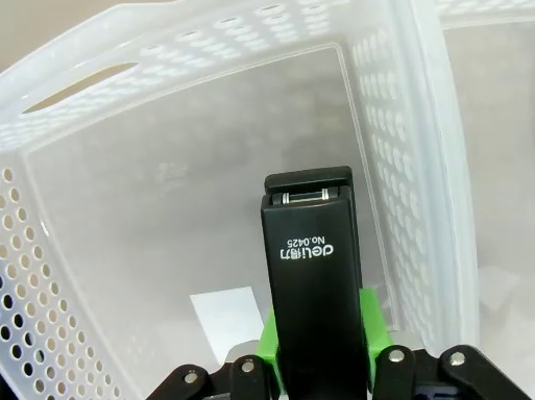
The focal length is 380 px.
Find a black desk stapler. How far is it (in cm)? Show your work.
Pixel: (312, 297)
Opposite edges: (273, 311), (360, 303)
Size in the image = √((360 - 273)² + (311 - 303)²) = 87 px
Real size ≈ 2.8 cm
Depth = focal length × real size / size in the image = 380 × 2.8 / 87 = 12.2 cm
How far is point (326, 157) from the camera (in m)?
0.167
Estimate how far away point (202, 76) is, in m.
0.155
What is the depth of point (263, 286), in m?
0.191
